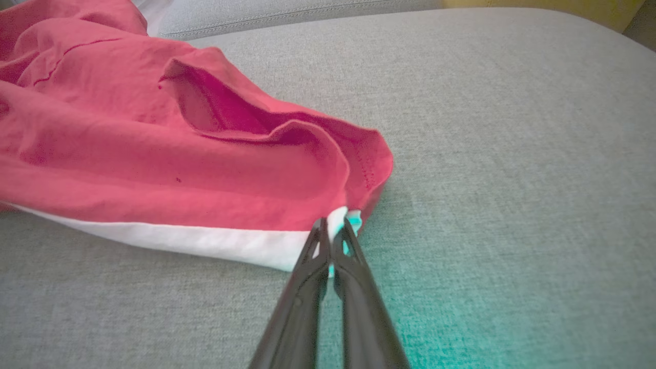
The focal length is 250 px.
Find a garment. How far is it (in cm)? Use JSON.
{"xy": [156, 155], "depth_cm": 11.8}
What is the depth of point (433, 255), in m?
0.109
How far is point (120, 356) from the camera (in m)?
0.095
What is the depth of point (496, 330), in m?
0.093
